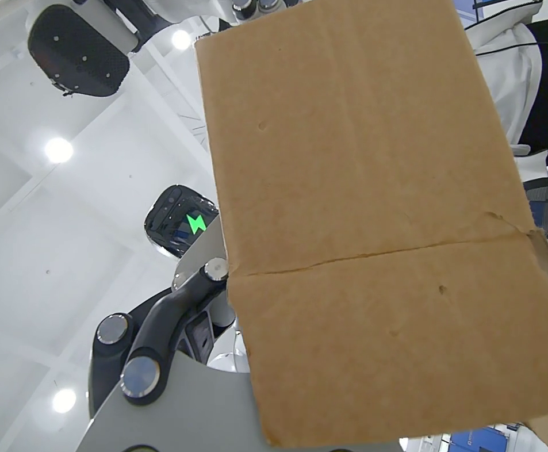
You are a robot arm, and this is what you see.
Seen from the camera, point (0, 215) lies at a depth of 119.7 inches.
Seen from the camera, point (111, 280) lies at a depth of 163.4 inches.
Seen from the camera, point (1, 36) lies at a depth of 111.5 inches.
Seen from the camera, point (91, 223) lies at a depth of 151.3 inches.
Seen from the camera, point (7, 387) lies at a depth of 132.5 inches.
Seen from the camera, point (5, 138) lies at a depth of 118.3 inches.
